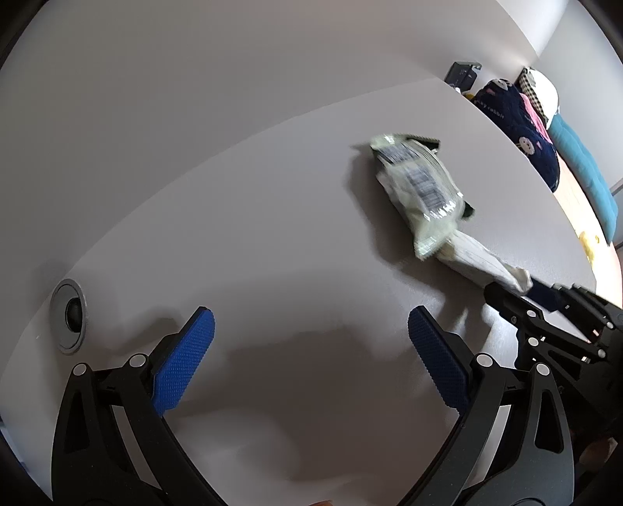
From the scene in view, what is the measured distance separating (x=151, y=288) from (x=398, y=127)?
278mm

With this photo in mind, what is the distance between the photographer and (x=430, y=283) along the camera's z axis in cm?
16.6

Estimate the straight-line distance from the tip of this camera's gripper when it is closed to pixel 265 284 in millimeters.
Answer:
40

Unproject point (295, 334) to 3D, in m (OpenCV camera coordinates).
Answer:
(-0.011, 0.054, 0.144)

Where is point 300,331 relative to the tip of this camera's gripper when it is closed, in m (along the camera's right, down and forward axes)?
(-0.008, 0.017, 0.015)

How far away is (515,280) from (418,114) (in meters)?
0.22

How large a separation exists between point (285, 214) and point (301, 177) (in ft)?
0.12

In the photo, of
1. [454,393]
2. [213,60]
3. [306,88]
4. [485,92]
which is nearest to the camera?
[454,393]

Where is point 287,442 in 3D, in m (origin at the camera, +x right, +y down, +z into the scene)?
(-0.016, 0.123, 0.116)

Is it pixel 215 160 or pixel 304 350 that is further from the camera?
pixel 215 160

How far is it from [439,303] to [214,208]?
0.18 meters

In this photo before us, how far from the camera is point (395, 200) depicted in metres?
0.18

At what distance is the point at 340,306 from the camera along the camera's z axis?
15.3 centimetres

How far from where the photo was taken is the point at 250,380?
0.425ft

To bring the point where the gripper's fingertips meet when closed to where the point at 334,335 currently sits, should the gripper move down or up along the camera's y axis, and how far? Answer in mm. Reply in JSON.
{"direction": "down", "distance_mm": 20}

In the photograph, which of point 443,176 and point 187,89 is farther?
point 443,176

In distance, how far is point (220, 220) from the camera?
0.17m

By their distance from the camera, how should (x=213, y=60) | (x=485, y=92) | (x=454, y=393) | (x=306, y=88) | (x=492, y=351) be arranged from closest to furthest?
1. (x=454, y=393)
2. (x=213, y=60)
3. (x=492, y=351)
4. (x=306, y=88)
5. (x=485, y=92)

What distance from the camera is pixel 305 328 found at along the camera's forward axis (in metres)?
0.15

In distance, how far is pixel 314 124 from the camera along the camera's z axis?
0.21 m

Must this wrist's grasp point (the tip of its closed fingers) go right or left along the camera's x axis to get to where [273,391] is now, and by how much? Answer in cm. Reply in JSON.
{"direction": "left", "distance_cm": 2.4}

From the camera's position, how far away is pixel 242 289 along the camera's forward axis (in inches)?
5.93

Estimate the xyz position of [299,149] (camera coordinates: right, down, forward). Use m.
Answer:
(-0.012, -0.087, 0.198)

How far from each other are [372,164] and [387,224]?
0.06 metres

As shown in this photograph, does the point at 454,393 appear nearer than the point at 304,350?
Yes

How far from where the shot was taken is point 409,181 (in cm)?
16.8

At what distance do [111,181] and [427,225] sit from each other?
0.23 m
